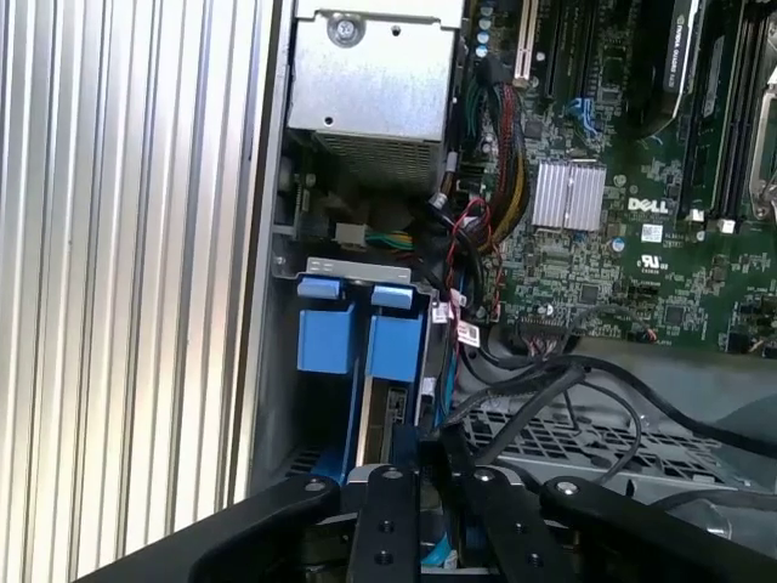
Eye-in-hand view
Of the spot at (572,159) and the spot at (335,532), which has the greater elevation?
the spot at (335,532)
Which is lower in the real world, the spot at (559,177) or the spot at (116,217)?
the spot at (116,217)
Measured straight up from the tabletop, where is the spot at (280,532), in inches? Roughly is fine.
approximately 10 in
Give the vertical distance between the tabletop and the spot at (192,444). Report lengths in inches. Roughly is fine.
approximately 0 in
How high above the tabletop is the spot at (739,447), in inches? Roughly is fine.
approximately 3 in
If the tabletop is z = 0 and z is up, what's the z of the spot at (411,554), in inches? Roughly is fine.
approximately 11 in
